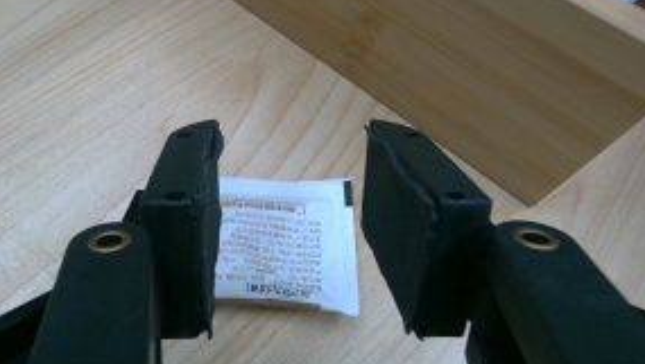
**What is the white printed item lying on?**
A light wooden surface

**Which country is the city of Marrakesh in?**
Marrakesh is in Morocco.

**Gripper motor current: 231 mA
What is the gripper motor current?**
The gripper motor current is 231 mA.

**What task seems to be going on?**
Picking up a white sachet

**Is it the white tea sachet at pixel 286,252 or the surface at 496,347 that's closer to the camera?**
surface at 496,347

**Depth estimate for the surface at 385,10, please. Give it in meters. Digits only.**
0.178

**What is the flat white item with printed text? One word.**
Sachet

